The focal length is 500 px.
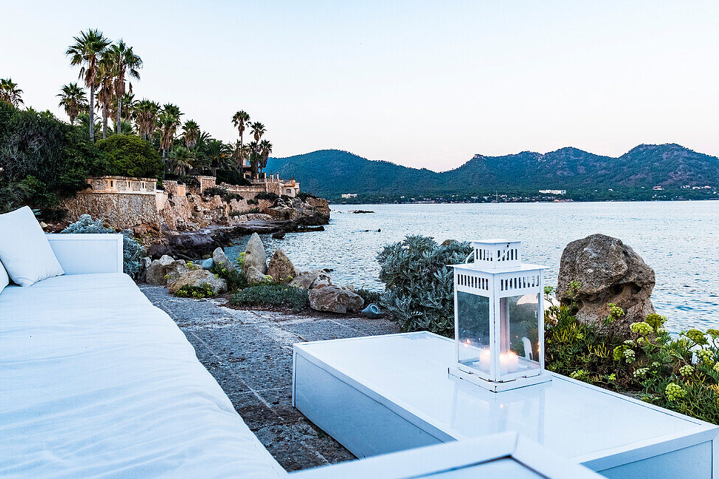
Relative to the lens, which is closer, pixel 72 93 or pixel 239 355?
pixel 239 355

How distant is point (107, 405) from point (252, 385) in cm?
177

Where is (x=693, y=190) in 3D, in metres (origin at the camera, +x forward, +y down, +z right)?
(57.58, -5.64, 38.68)

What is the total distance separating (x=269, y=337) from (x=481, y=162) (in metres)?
74.1

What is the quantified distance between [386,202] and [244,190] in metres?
36.2

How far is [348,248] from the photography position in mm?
28220

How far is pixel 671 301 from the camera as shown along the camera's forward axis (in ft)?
42.1

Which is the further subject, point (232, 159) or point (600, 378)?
point (232, 159)

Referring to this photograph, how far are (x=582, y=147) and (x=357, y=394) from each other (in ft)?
246

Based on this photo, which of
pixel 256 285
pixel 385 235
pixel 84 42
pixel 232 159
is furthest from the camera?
pixel 232 159

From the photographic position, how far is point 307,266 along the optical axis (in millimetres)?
20322

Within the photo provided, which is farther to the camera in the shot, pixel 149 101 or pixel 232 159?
pixel 232 159

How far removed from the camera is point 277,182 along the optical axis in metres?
48.9

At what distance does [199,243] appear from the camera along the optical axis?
25.3 metres

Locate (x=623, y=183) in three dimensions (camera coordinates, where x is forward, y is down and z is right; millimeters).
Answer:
(61982, -6996, 32874)

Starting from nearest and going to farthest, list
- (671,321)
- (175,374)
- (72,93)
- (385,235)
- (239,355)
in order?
(175,374) < (239,355) < (671,321) < (72,93) < (385,235)

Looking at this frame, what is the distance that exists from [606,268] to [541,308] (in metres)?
2.23

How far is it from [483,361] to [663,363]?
1.67 metres

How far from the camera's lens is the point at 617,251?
4.01m

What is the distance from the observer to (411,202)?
262ft

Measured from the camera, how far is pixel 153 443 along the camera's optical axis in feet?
3.99

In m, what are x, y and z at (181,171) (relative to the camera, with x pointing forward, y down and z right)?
(39.90, -5.47, -14.30)

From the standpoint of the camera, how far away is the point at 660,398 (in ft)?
8.92
